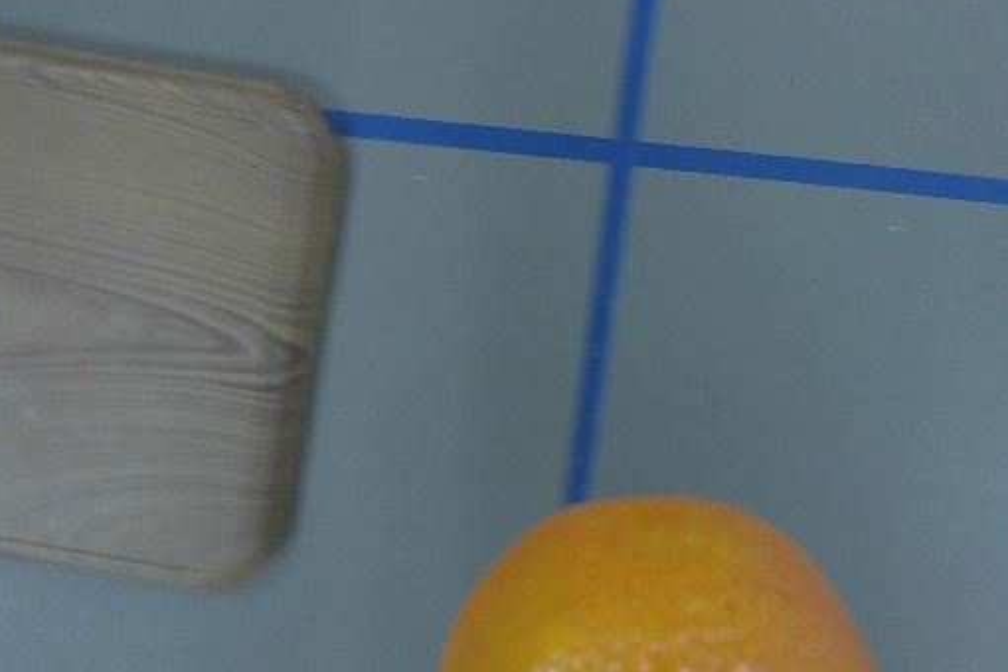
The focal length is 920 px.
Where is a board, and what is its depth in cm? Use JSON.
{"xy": [147, 210], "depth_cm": 35.3}
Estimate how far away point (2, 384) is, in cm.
35.8
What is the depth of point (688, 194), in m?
0.362
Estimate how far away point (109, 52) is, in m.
0.354
